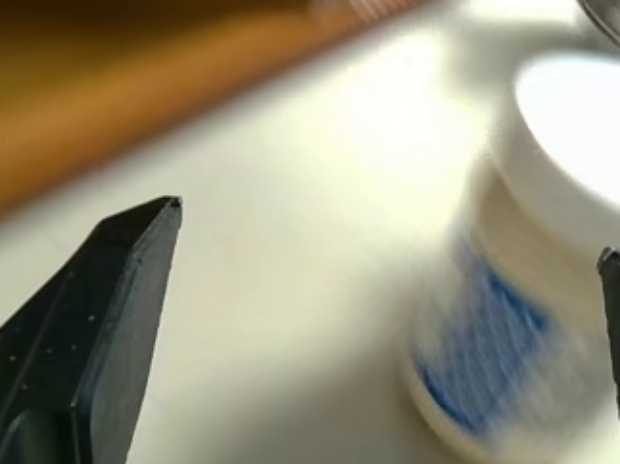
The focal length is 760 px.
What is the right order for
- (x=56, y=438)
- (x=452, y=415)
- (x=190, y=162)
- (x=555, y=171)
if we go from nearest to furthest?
(x=56, y=438)
(x=555, y=171)
(x=452, y=415)
(x=190, y=162)

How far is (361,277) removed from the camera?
23.9 centimetres

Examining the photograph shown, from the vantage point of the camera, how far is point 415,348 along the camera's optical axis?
0.207 meters

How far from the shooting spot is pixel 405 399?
0.682ft

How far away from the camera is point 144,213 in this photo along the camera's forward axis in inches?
3.99

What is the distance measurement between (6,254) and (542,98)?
0.155m

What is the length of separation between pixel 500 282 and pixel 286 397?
69mm

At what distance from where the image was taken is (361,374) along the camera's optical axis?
21.1 cm

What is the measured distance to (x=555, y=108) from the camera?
0.525 ft

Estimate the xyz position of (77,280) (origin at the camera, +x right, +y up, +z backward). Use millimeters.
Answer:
(-25, -5, -85)

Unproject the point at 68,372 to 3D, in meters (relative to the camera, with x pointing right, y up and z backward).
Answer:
(-0.023, -0.013, -0.074)

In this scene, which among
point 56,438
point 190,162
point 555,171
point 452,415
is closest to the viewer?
point 56,438

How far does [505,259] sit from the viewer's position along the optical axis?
16.3 cm

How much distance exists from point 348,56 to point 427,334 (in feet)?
0.563

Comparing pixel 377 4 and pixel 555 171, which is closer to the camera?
pixel 555 171

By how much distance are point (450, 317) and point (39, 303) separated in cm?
12.2

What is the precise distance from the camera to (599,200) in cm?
14.1

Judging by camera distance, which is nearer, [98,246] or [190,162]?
[98,246]

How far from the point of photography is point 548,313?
16.0cm

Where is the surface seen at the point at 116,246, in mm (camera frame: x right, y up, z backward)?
(-23, -2, -91)

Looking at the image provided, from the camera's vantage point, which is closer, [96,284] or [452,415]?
[96,284]

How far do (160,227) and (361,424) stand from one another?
11.6 cm

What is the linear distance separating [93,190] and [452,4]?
22.6cm
